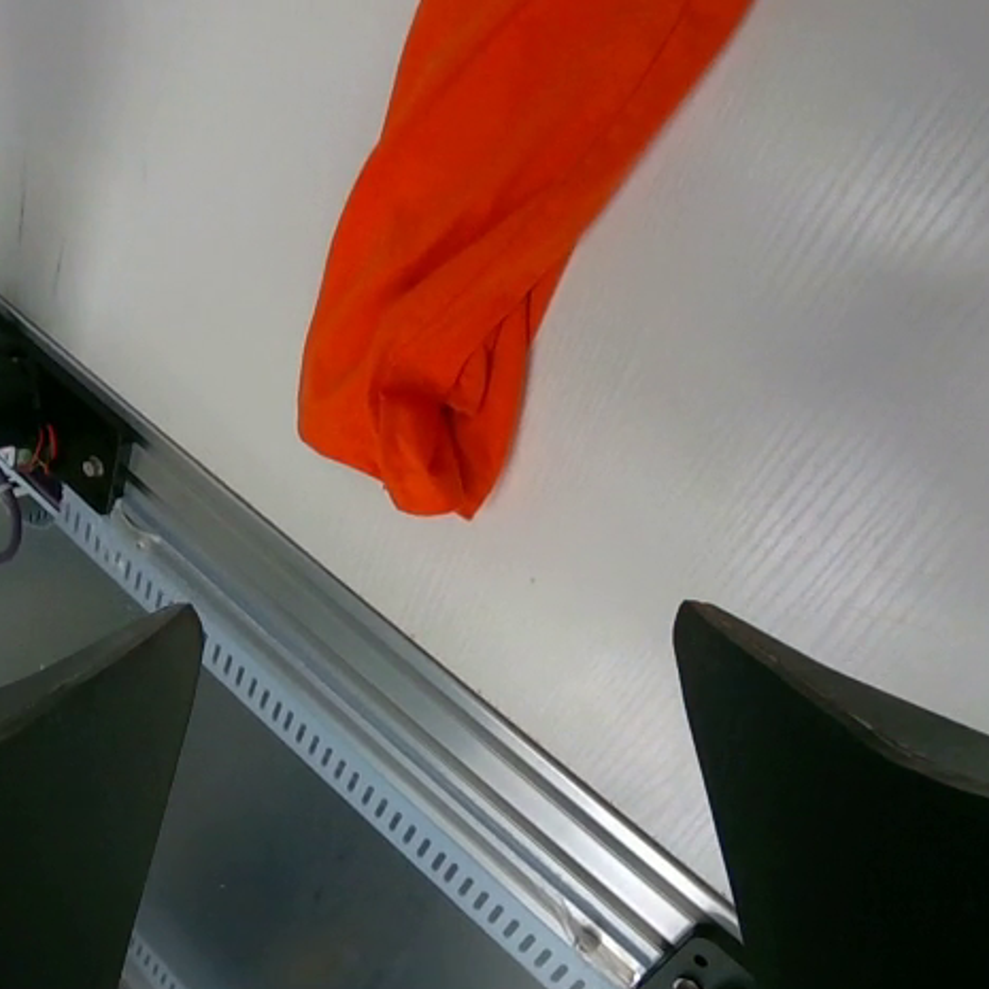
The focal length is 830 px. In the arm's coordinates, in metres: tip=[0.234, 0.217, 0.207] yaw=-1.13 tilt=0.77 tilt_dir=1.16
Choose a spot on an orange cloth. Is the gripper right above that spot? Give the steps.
Orange cloth: at (528, 105)
Going straight down, the gripper lands at: (731, 422)
Error right in the picture: about -0.076 m
Error up in the picture: about 0.110 m
Picture right, in the arm's axes = (cos(yaw), sin(yaw)) = (cos(-1.13), sin(-1.13)) = (0.427, -0.904)
Picture up, in the arm's axes = (-sin(yaw), cos(yaw)) = (0.904, 0.427)
Move = error right * picture right + error up * picture up = -0.076 * (0.427, -0.904) + 0.110 * (0.904, 0.427) = (0.067, 0.116) m
Goal = tip + move = (0.234, 0.217) + (0.067, 0.116) = (0.301, 0.333) m
Distance to move = sqrt(0.067^2 + 0.116^2) = 0.134 m
Lined up (within 0.02 m)? 0.134 >= 0.02, so no
